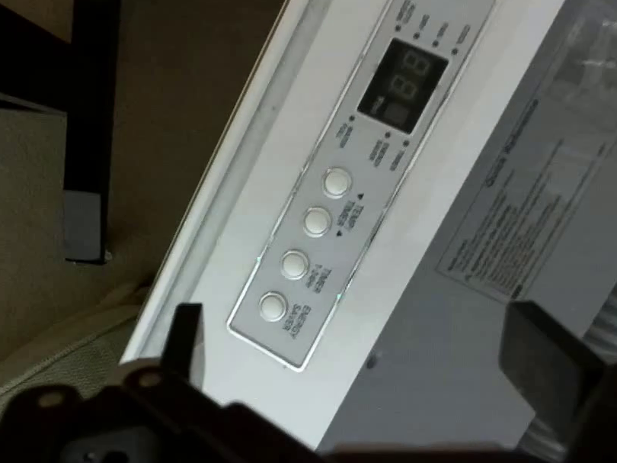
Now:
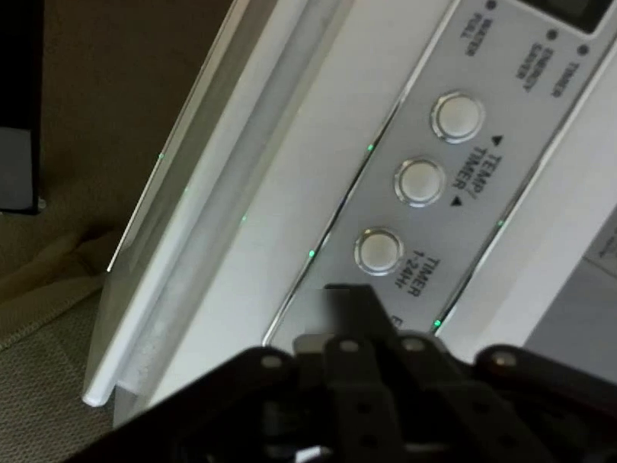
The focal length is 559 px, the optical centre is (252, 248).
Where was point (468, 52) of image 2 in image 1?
[340, 145]
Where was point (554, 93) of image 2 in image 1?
[391, 168]
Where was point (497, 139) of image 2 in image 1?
[360, 195]
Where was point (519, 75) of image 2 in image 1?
[370, 158]
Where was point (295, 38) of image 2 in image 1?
[247, 137]
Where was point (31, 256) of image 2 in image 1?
[98, 301]
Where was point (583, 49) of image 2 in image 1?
[406, 142]
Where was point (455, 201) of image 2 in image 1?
[338, 233]
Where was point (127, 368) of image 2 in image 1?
[147, 345]
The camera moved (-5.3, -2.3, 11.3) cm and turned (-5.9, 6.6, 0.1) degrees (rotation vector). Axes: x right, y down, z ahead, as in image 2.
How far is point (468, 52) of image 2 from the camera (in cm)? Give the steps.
In image 1: (340, 145)
Lens distortion: small
Corrected for the turn = (340, 145) rotated by (5.9, -6.6, -0.1) degrees = (276, 86)
Disparity in x = 276 - 468 = -192 px
Pixels from centre = 276 - 252 = 24 px
Depth = (focal length * move right - pixels from centre * move ahead) / disparity = (559 * (-5.3) - 24 * 11.3) / (-192) = (-2962.7 - 271.2) / (-192) = -3233.9 / (-192) = 16.8 cm
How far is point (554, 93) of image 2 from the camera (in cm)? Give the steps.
In image 1: (391, 168)
Lens distortion: small
Corrected for the turn = (391, 168) rotated by (5.9, -6.6, -0.1) degrees = (326, 110)
Disparity in x = 326 - 554 = -228 px
Pixels from centre = 326 - 252 = 74 px
Depth = (focal length * move right - pixels from centre * move ahead) / disparity = (559 * (-5.3) - 74 * 11.3) / (-228) = (-2962.7 - 836.2) / (-228) = -3798.9 / (-228) = 16.7 cm
